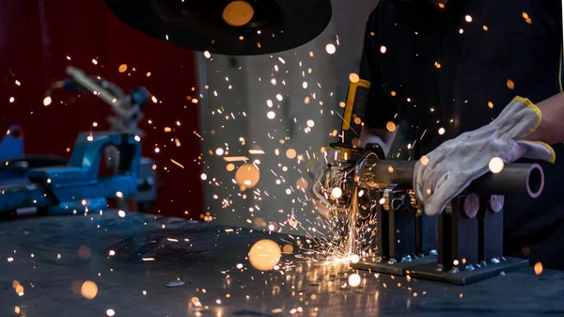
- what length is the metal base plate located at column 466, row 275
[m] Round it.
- 0.20 m
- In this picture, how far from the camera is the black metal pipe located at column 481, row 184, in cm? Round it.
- 147 cm
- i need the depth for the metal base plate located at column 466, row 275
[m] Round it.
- 1.49 m
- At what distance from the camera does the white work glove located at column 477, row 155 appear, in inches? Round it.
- 59 in
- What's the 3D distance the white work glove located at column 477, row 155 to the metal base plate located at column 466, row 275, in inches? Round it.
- 8 in
